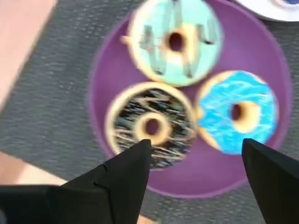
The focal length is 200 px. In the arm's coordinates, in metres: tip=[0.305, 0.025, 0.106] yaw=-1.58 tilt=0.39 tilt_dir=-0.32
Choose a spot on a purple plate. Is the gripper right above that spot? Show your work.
Purple plate: at (104, 68)
Where the gripper would land: (181, 137)
Offset right in the image ~ -0.071 m
Offset up in the image ~ 0.062 m
Image right, in the arm's axes = (cos(yaw), sin(yaw)) = (cos(-1.58), sin(-1.58)) = (-0.009, -1.000)
Image up, in the arm's axes = (-sin(yaw), cos(yaw)) = (1.000, -0.009)
Move = offset right * image right + offset up * image up = -0.071 * (-0.009, -1.000) + 0.062 * (1.000, -0.009) = (0.063, 0.070) m
Goal = tip + move = (0.305, 0.025) + (0.063, 0.070) = (0.368, 0.095) m
Distance to move = sqrt(0.063**2 + 0.070**2) = 0.094 m
Lined up (within 0.02 m)? 0.094 >= 0.02, so no
